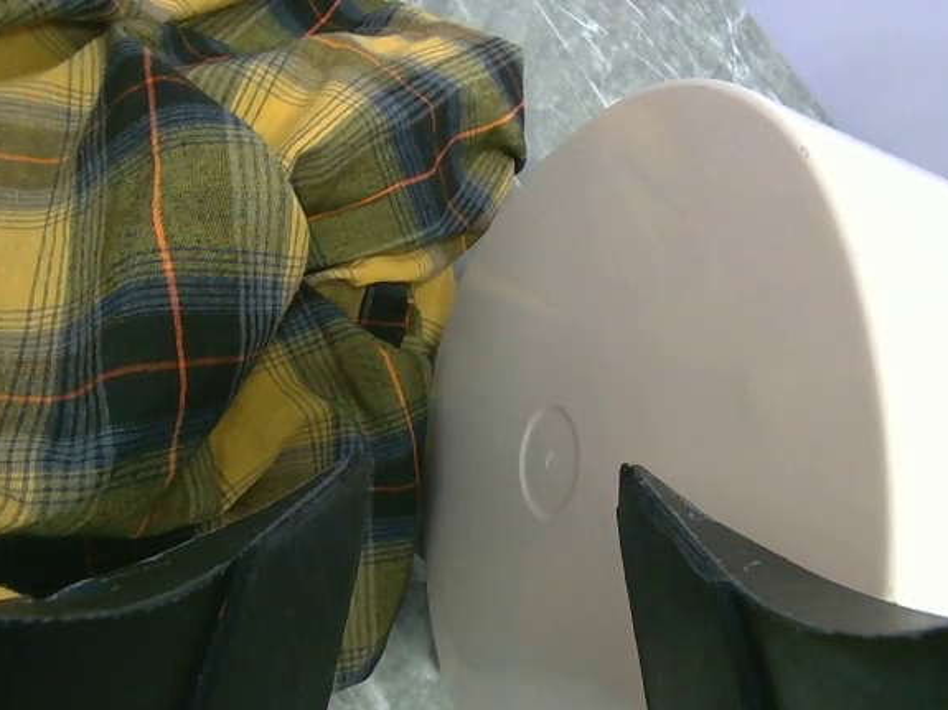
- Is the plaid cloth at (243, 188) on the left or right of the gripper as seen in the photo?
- I'm going with left.
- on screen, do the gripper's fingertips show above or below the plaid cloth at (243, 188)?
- In the camera image, the gripper's fingertips are below the plaid cloth at (243, 188).
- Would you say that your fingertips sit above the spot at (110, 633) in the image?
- Yes.
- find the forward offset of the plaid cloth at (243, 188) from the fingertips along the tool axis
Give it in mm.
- Still 90 millimetres.
